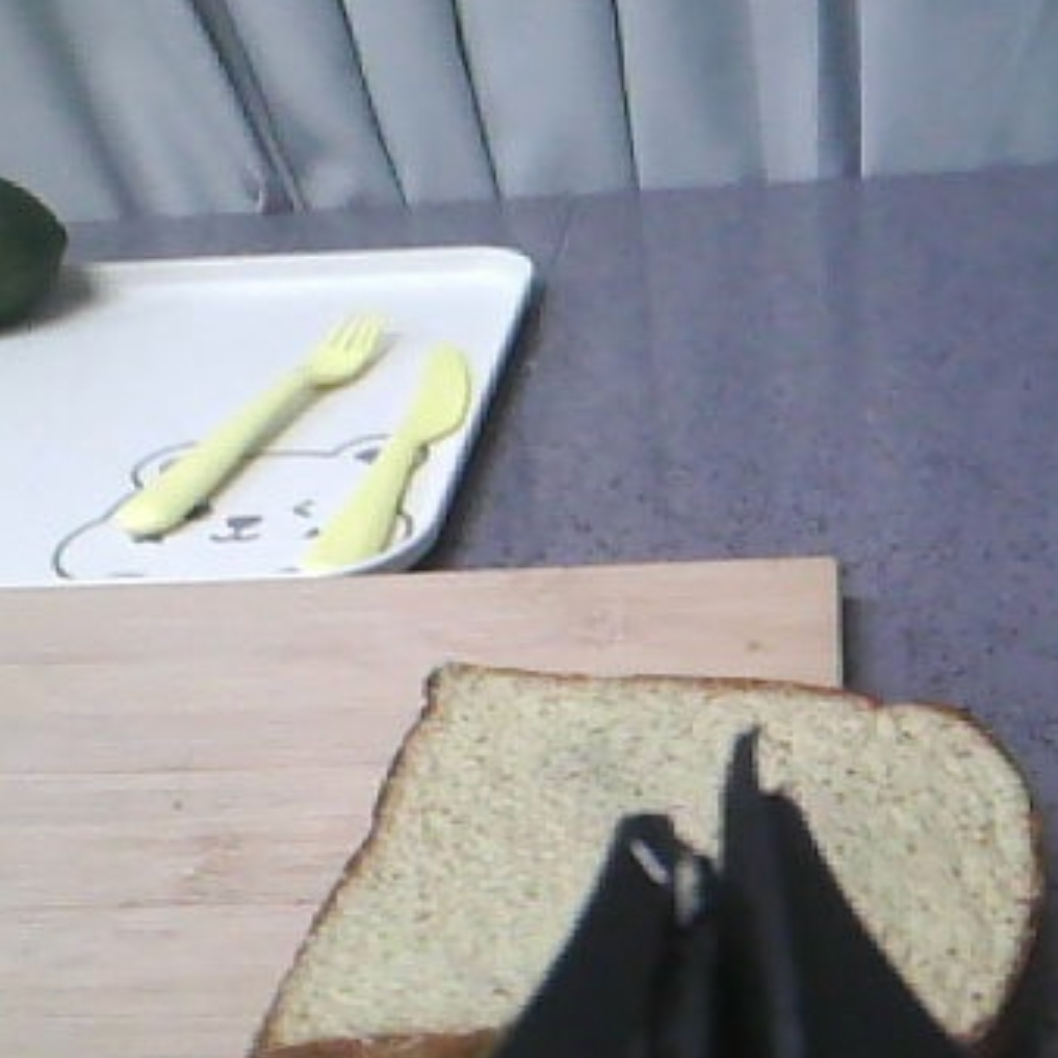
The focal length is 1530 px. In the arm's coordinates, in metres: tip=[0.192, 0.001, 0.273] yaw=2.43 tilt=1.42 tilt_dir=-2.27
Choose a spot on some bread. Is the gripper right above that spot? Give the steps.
Bread: at (516, 775)
Spot straight below the gripper: below the picture
Offset right in the picture ≈ -0.055 m
Offset up in the picture ≈ 0.181 m
Picture right, in the arm's axes = (cos(yaw), sin(yaw)) = (cos(2.43), sin(2.43)) = (-0.757, 0.653)
Picture up, in the arm's axes = (-sin(yaw), cos(yaw)) = (-0.653, -0.757)
Move = offset right × picture right + offset up × picture up = -0.055 × (-0.757, 0.653) + 0.181 × (-0.653, -0.757) = (-0.077, -0.173) m
New position = tip + move = (0.192, 0.001) + (-0.077, -0.173) = (0.115, -0.172) m
Distance to move = √((-0.077)² + (-0.173)²) = 0.189 m
Lined up (within 0.02 m)? 0.189 ≥ 0.02, so no
